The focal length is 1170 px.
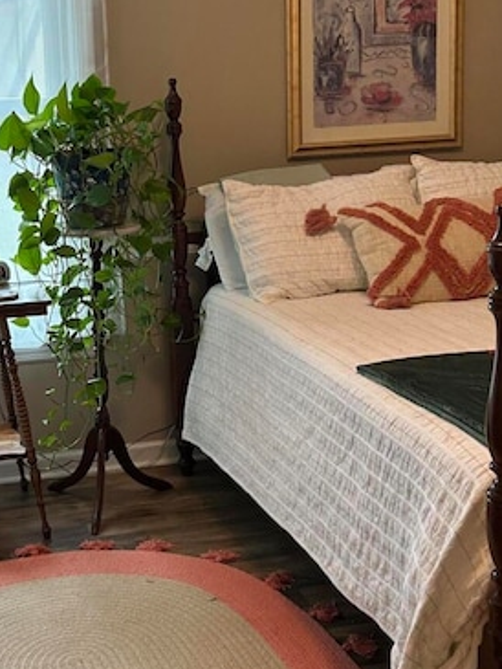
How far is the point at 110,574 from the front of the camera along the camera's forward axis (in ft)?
11.0

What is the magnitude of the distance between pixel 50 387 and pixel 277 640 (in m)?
1.41

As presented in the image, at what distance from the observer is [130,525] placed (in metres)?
3.70

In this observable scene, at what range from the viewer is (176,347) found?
4047mm

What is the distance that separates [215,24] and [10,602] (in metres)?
2.02

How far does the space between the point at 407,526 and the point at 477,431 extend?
0.25 m

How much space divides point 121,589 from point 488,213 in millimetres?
1594

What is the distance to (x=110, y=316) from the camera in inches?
157

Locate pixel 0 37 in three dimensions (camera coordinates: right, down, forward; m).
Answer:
(-0.82, -0.97, 3.72)

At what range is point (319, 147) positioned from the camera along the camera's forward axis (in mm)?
4149

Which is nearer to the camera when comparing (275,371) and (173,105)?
(275,371)

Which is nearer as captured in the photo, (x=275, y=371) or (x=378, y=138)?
(x=275, y=371)

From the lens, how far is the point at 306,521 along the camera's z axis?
2.94m

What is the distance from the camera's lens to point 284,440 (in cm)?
313

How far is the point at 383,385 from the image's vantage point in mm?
2716

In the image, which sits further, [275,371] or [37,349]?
[37,349]

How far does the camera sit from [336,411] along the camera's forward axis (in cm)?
285

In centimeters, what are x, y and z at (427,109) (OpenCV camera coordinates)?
(63, -81, 425)

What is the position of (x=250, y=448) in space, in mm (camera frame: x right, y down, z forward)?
(-5, 320, 3377)

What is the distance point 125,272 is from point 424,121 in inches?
49.4

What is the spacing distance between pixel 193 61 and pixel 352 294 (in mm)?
1003
